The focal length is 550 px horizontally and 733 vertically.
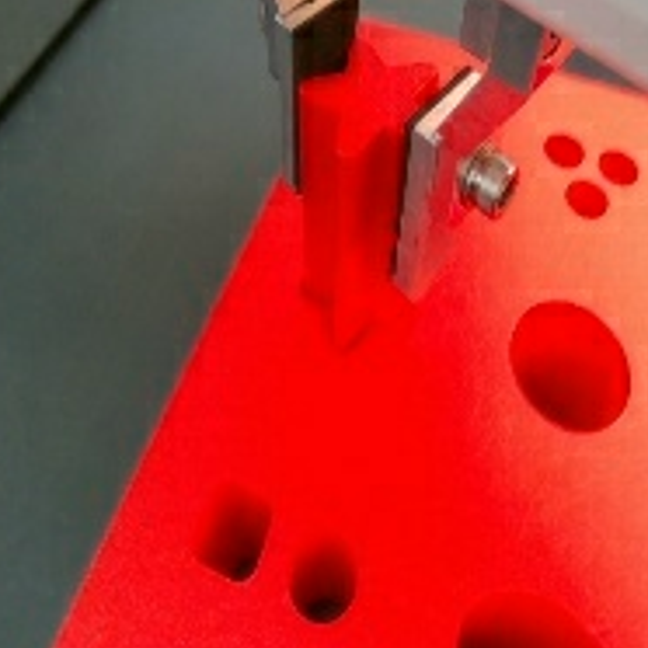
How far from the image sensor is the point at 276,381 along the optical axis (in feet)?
0.53

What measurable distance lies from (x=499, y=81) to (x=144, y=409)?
16.3 centimetres

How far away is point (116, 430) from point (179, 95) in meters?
0.16

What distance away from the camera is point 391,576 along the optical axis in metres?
0.14

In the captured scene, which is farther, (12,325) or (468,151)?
(12,325)

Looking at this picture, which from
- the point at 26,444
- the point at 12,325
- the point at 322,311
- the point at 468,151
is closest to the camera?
the point at 468,151

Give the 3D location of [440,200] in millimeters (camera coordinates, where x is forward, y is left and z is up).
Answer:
(119, -26, 20)

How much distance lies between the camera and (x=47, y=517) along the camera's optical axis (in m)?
0.20

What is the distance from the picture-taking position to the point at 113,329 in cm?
23.3

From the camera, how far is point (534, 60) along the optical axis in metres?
0.10

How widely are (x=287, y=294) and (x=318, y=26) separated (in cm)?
6.7

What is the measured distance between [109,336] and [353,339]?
118mm

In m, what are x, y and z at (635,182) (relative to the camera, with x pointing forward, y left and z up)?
(0.197, -0.114, 0.039)

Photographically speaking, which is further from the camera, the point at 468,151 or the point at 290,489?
the point at 290,489

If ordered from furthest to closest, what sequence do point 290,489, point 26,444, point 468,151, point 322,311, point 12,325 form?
1. point 12,325
2. point 26,444
3. point 322,311
4. point 290,489
5. point 468,151

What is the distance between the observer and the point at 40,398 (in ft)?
0.71

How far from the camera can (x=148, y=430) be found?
21.0 centimetres

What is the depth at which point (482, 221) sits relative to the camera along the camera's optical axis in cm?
18.9

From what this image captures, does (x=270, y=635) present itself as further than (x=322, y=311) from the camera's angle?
No

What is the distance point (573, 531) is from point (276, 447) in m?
0.08

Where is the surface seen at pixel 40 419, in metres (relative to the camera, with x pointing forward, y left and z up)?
(0.213, 0.111, -0.028)

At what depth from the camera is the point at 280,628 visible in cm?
12.7
